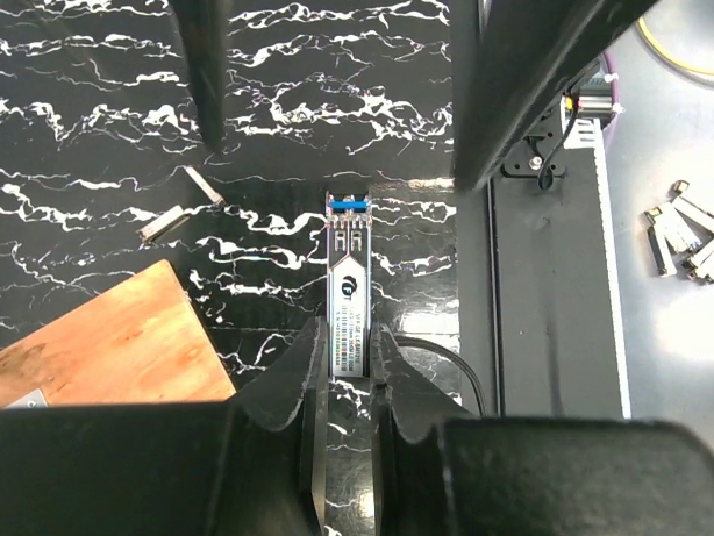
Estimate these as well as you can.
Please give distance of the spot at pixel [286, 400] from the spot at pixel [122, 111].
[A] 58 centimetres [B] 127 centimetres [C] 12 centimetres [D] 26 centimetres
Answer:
[A] 58 centimetres
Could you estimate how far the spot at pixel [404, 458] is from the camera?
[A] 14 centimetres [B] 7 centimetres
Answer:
[B] 7 centimetres
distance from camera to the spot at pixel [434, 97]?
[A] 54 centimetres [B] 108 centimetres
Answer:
[A] 54 centimetres
